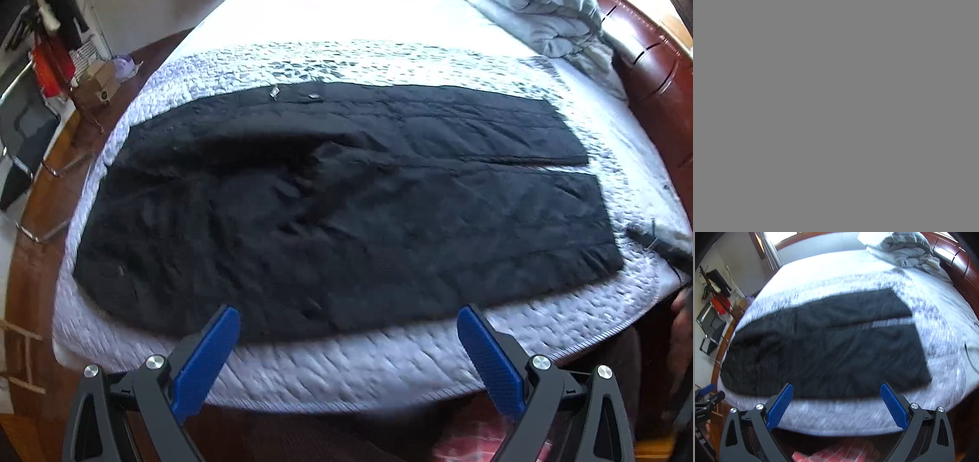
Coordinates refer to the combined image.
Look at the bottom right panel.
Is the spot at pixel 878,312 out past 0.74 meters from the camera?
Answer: No
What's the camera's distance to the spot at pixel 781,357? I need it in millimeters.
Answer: I'd say 315 millimeters.
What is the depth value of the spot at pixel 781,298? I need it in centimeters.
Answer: 56.5 centimeters, roughly.
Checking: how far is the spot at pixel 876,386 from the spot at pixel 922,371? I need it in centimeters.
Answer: About 14.6 centimeters apart.
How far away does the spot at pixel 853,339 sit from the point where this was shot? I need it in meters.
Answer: Roughly 0.313 meters from the viewpoint.
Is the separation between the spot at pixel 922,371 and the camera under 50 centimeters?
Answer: Yes
